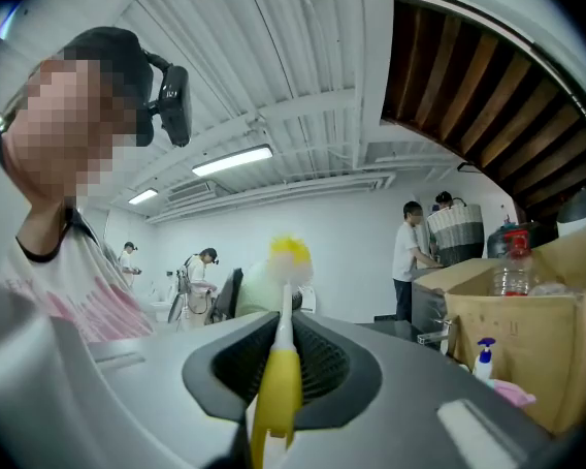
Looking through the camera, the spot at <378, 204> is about 2.43 metres away.
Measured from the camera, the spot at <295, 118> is 1.58 metres away.
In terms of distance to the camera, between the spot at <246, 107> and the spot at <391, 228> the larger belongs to the spot at <391, 228>.
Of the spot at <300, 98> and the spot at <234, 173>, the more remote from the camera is the spot at <234, 173>.
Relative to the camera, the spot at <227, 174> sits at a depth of 2.42 metres.
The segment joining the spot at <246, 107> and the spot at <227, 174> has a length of 1.24 metres.
